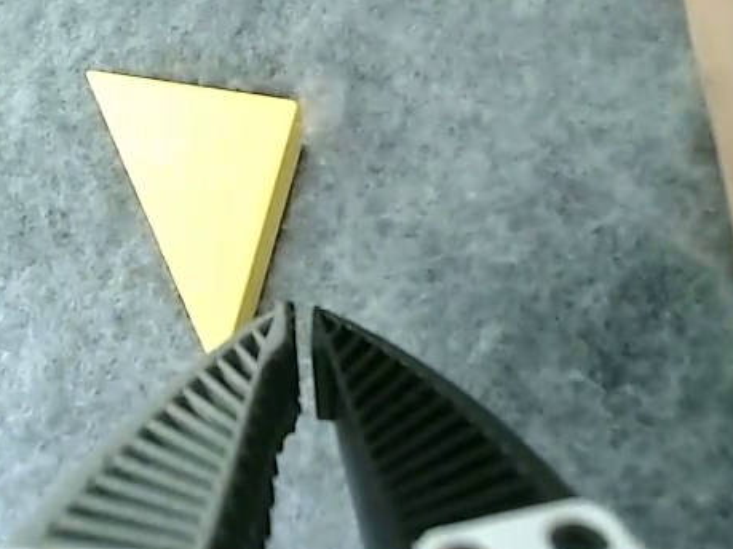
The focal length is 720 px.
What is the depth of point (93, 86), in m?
0.204
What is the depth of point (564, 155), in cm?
15.2
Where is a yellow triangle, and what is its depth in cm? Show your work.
Position in the image: (203, 176)
Edges: (145, 212), (302, 145)
Size in the image = √((302 − 145)² + (212 − 145)²) = 171 px
True size ≈ 4.4 cm
Distance from the camera = focal length × true size / size in the image = 720 × 4.4 / 171 = 18.5 cm
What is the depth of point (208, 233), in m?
0.173
